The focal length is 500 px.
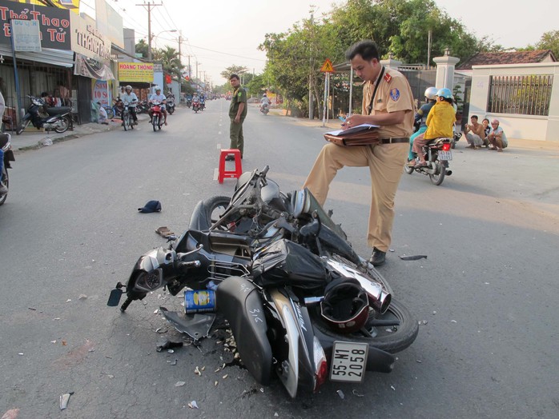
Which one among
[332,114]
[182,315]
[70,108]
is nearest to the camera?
[182,315]

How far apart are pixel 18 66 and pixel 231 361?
778 inches

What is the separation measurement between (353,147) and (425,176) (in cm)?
587

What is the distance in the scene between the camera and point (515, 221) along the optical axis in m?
6.49

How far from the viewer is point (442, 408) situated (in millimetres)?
2559

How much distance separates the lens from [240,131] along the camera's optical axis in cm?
1080

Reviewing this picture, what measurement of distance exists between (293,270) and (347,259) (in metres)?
0.71

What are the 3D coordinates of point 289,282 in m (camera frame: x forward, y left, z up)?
(2.62, -0.05, -0.39)

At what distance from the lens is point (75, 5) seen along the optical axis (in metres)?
26.3

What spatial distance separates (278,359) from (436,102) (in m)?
7.74

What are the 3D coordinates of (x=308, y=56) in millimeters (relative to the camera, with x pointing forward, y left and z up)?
(31062, -1830, 9600)

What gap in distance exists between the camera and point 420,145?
31.1 ft

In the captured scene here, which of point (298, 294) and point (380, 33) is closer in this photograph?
point (298, 294)

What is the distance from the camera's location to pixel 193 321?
319cm

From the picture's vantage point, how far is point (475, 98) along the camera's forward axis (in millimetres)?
19047

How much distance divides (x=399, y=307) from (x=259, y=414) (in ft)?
3.59

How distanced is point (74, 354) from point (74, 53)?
18.8 meters

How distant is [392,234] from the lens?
5570mm

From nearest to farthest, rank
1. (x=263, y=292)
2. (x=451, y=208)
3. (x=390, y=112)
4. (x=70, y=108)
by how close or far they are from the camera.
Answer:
(x=263, y=292) < (x=390, y=112) < (x=451, y=208) < (x=70, y=108)

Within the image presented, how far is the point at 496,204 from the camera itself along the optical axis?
7.50 metres

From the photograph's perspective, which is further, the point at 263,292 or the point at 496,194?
the point at 496,194

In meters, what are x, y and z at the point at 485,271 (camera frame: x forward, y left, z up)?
(4.53, -1.88, -0.57)
